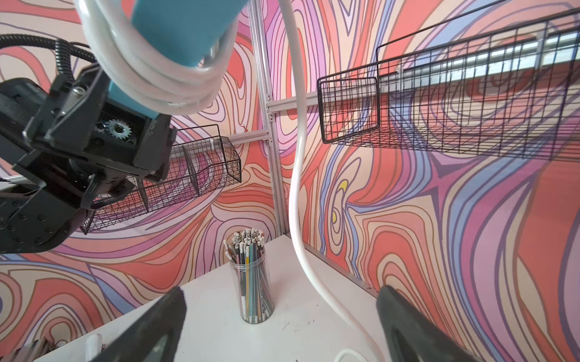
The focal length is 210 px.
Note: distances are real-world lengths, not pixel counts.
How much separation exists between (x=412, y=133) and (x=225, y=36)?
401 millimetres

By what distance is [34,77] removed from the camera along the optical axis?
1.388 ft

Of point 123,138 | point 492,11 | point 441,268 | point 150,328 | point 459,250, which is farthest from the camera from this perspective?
point 441,268

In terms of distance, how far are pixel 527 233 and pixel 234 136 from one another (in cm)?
66.8

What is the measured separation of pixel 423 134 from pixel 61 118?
48.5 centimetres

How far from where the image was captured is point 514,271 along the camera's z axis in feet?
1.111

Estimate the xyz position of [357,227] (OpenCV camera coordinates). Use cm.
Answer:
(17.9, 11.6, 56.9)

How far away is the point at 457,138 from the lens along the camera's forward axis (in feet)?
1.164

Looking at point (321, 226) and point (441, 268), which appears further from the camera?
point (321, 226)

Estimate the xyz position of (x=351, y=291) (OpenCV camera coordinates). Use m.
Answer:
(0.153, 0.259, 0.535)

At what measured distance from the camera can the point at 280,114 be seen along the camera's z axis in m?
0.721

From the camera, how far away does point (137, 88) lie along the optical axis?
100 millimetres

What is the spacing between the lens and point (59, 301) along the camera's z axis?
1.638ft

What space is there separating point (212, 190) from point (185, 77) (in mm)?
611

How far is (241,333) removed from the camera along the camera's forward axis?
458 mm

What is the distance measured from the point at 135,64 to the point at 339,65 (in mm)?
493

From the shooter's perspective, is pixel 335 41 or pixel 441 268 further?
pixel 335 41

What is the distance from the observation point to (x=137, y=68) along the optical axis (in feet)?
0.309

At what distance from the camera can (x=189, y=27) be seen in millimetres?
88

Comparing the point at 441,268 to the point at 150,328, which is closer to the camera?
the point at 150,328

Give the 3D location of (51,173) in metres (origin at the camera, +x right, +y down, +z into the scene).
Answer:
(-0.260, -0.008, 0.213)

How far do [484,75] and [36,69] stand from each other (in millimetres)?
820

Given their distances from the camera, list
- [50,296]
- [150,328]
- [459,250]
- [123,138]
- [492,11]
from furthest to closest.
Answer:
1. [50,296]
2. [459,250]
3. [492,11]
4. [123,138]
5. [150,328]
